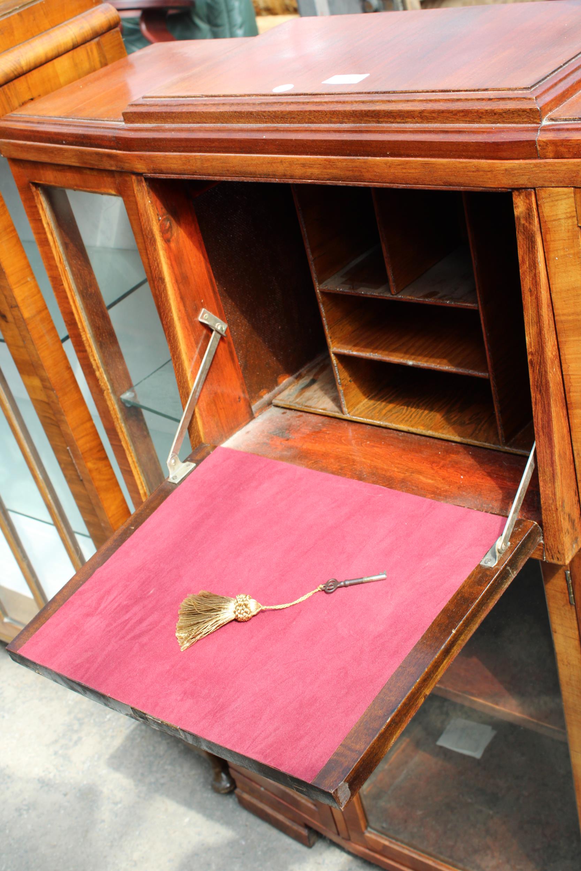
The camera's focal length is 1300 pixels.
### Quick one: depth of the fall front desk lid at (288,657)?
1.40 m.

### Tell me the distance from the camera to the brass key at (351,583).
1.45 m.

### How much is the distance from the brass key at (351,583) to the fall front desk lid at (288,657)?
0.11 m.

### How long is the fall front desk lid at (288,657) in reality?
0.59 m.

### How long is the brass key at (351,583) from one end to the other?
0.07 m.

